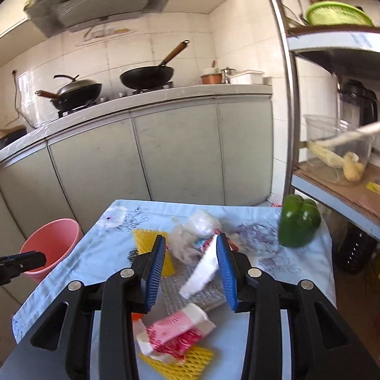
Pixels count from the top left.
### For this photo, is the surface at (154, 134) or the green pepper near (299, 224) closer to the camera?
the green pepper near (299, 224)

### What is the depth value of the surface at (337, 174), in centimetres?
37.2 centimetres

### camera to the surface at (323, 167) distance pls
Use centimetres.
41.6 centimetres

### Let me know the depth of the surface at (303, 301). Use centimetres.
5.4 centimetres

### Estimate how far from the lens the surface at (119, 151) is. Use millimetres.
711 millimetres

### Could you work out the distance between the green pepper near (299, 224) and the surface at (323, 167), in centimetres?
30.1 centimetres

